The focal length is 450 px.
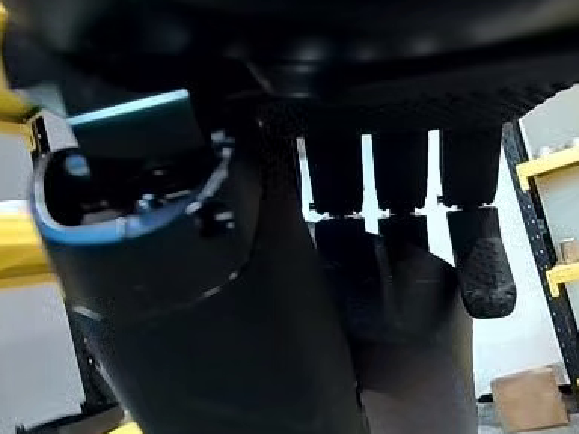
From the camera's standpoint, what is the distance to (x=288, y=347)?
0.070 meters

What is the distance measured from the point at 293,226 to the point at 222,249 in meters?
0.013

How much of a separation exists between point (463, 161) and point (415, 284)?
42 millimetres

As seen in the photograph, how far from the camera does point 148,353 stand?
67 millimetres

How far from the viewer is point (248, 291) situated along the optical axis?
0.211 ft

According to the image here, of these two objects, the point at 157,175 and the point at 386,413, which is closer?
the point at 157,175

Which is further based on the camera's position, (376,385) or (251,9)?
(376,385)

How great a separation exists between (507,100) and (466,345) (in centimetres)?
7.0

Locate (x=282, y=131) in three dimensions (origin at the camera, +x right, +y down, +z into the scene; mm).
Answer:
(-1, -13, 72)

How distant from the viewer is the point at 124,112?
59 millimetres

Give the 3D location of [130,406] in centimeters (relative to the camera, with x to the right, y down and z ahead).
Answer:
(-2.4, 2.9, 7.4)

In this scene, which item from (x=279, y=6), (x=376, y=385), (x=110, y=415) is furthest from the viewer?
(x=110, y=415)

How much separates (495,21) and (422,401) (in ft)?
0.292

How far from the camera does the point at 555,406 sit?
1.425 meters

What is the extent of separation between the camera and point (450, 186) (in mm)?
139

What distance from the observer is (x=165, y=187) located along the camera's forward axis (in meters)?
0.063

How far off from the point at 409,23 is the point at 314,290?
0.134 ft

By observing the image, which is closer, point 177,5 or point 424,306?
point 177,5

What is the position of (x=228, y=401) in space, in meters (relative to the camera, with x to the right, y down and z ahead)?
(-0.009, 0.028, 0.071)

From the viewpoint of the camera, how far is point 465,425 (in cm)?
12.2

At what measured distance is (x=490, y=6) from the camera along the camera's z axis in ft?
0.163

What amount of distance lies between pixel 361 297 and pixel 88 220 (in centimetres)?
6.8

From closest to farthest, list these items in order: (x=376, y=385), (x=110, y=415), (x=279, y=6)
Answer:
(x=279, y=6) → (x=376, y=385) → (x=110, y=415)
